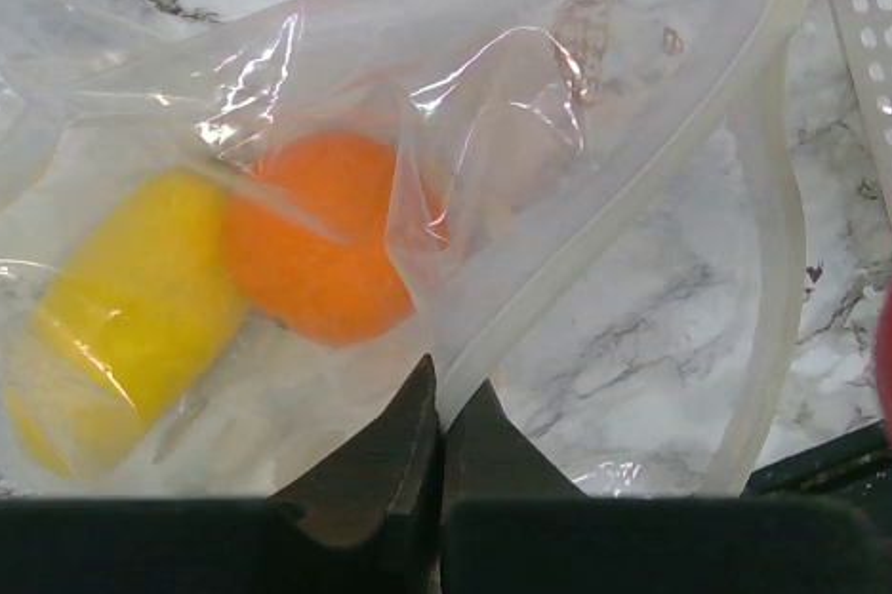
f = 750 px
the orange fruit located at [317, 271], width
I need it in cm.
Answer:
Probably around 5.5 centimetres.
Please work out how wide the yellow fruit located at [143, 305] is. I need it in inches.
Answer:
It's about 2.3 inches across.
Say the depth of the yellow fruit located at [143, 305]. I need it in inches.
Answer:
Approximately 9.9 inches.
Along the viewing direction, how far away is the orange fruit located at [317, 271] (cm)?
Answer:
23.8 centimetres.
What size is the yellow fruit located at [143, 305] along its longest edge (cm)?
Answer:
I'd put the yellow fruit located at [143, 305] at 10.6 centimetres.
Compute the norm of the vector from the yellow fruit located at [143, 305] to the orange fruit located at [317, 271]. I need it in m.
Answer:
It comes to 0.065 metres.
